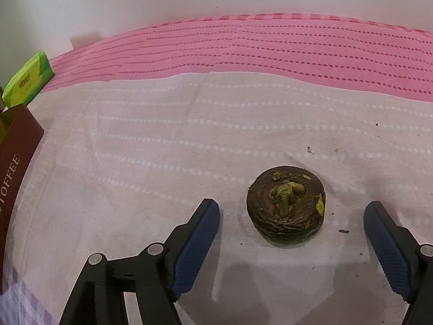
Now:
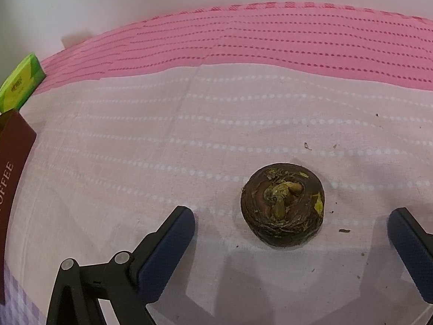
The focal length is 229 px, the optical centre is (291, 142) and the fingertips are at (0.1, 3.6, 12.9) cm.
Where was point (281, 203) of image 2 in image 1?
[285, 202]
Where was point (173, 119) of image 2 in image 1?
[182, 122]
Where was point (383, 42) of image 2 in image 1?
[385, 54]
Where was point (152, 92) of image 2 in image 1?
[162, 96]
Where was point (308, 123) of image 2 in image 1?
[311, 128]
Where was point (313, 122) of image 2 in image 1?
[316, 127]
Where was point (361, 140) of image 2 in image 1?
[362, 145]
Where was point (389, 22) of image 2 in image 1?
[392, 35]
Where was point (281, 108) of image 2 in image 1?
[286, 114]
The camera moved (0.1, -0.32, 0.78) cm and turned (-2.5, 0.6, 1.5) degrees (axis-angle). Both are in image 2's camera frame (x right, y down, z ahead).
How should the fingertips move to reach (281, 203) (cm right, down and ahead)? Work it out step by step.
Match in image 1: (285, 202)
Lens distortion: small
Corrected for the turn = (285, 202) rotated by (2.5, -0.6, -1.5) degrees = (284, 192)
Shift in y = 192 − 203 = -11 px
Pixels from centre = 192 − 142 = 50 px
Depth = (focal length × move down − pixels from centre × move ahead) / shift = (229 × (-0.32) − 50 × 0.78) / (-11) = (-73.28 − 39) / (-11) = -112.28 / (-11) = 10.2 cm
Right of the camera = (x − centre x) × depth / focal length = (281 − 291) × 10.2 / 229 = -0.4 cm
Down from the camera = (y − centre y) × depth / focal length = (203 − 142) × 10.2 / 229 = 2.7 cm
From the fingertips = (right, down, depth) − fingertips = (-0.4, 2.7, 10.2) − (0.1, 3.6, 12.9) = (-0.5, -0.9, -2.7) cm
Between the fingers? maybe
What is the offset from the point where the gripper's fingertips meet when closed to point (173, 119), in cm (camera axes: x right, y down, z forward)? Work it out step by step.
Match in image 1: (182, 122)
Lens distortion: too large to triangulate
Depth by eye ≈ 14.7 cm
Right of the camera ≈ -8.4 cm
Down from the camera ≈ -1.6 cm
From the fingertips = (right, down, depth) − fingertips = (-8.4, -1.6, 14.7) − (0.1, 3.6, 12.9) = (-8.5, -5.2, 1.8) cm
Between the fingers? no
